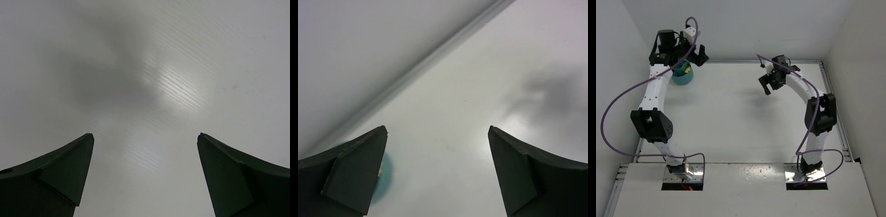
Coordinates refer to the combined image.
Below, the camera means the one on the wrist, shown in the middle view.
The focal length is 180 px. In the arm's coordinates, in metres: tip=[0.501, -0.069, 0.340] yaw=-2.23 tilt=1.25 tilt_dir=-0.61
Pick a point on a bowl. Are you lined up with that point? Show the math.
Bowl: at (385, 175)
Going straight down, the gripper lands at: (462, 162)
Offset right in the image ≈ -0.185 m
Offset up in the image ≈ -0.029 m
Image right, in the arm's axes = (cos(yaw), sin(yaw)) = (cos(-2.23), sin(-2.23)) = (-0.612, -0.790)
Image up, in the arm's axes = (-sin(yaw), cos(yaw)) = (0.790, -0.612)
Move = offset right × image right + offset up × image up = -0.185 × (-0.612, -0.790) + (-0.029) × (0.790, -0.612) = (0.090, 0.164) m
Goal = tip + move = (0.501, -0.069) + (0.090, 0.164) = (0.591, 0.095) m
Length of the move = √(0.090² + 0.164²) = 0.187 m
Lined up (within 0.02 m)? 0.187 ≥ 0.02, so no
